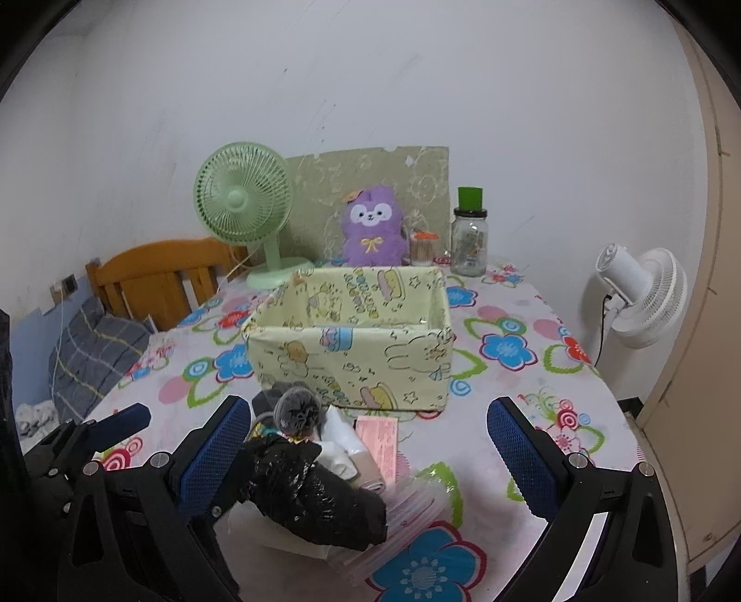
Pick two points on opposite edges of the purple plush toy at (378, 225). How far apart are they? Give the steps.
Actual size ≈ 13.2 cm
Edge pixels: (342, 228), (401, 224)
Apparent size = √((401 - 342)² + (228 - 224)²) = 59 px
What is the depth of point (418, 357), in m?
0.235
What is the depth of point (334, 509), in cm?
12.7
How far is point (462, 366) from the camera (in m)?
0.330
